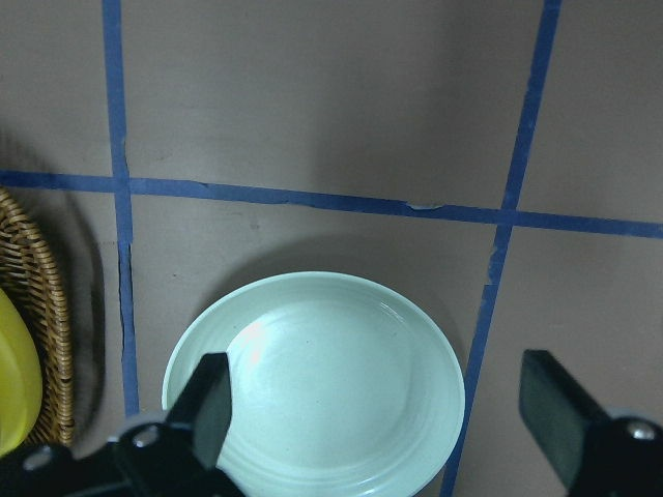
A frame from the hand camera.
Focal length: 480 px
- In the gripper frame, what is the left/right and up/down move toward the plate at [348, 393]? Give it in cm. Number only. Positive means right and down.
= -0.9, 9.7
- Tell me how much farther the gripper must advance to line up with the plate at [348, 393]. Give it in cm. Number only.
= 15.9
